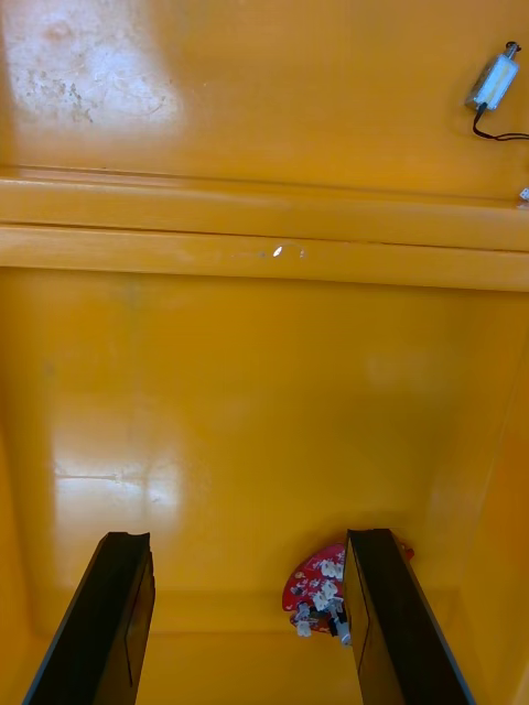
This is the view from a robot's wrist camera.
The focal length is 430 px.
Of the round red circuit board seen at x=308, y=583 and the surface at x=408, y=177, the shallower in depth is the surface at x=408, y=177.
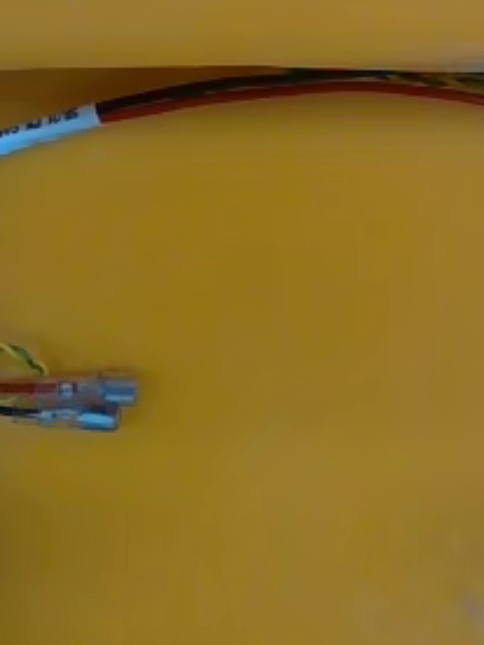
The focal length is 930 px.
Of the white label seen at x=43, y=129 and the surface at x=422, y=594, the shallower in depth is the white label seen at x=43, y=129.
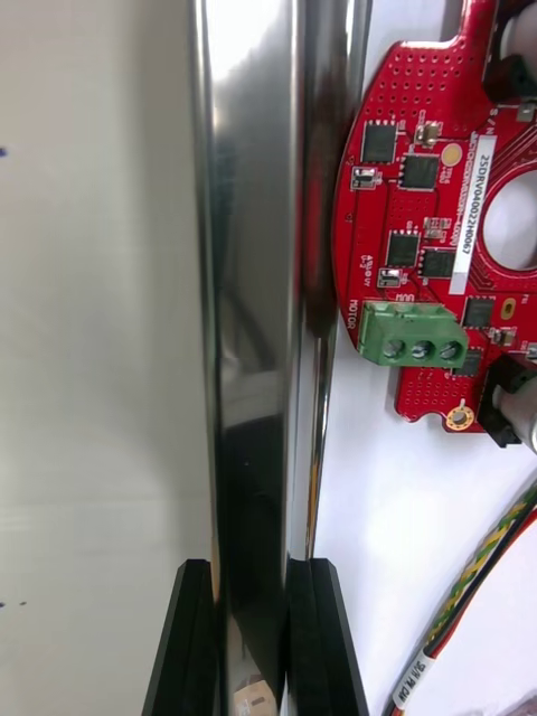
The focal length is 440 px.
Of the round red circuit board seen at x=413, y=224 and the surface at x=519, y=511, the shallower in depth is the round red circuit board seen at x=413, y=224.
